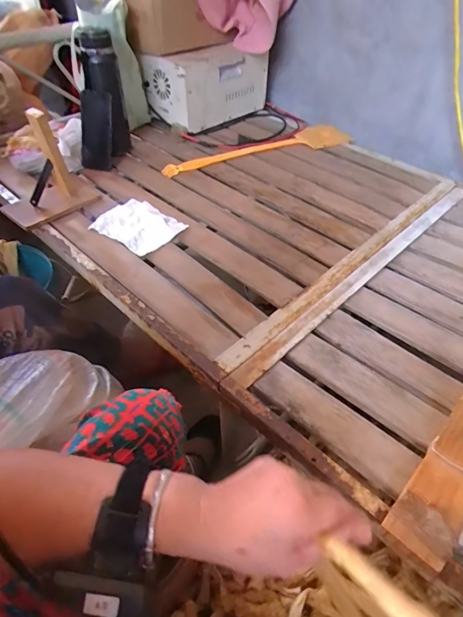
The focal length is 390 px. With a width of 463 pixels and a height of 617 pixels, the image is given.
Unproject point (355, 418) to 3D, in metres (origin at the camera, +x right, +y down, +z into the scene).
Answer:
(0.156, 0.138, 0.495)

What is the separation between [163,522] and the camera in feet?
0.918

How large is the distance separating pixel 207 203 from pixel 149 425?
53.5cm

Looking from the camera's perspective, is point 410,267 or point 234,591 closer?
point 234,591

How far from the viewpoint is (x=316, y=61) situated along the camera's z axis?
3.583 feet

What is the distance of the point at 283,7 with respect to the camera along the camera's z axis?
3.274 feet

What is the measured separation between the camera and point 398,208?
0.866 m

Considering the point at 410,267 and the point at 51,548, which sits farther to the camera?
the point at 410,267

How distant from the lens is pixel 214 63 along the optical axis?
0.975 metres

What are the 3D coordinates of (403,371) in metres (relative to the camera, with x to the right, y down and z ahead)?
(0.231, 0.085, 0.532)

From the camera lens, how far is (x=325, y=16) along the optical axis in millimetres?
1004

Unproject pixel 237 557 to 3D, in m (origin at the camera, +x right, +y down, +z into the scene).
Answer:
(0.004, 0.173, 0.275)

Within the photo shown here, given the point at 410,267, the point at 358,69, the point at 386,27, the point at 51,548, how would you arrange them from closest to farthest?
the point at 51,548 → the point at 410,267 → the point at 386,27 → the point at 358,69

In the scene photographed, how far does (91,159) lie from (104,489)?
918 mm

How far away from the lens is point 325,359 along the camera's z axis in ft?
1.860

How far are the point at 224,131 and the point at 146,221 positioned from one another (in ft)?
1.554

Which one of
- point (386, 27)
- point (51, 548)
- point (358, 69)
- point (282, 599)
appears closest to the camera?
point (51, 548)

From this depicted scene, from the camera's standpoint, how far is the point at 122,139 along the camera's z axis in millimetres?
917

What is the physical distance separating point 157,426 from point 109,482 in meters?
0.118

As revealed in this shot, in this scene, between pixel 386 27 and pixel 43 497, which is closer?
pixel 43 497

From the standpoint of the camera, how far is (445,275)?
69.7cm

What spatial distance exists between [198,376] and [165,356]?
13.62 inches

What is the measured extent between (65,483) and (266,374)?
0.314m
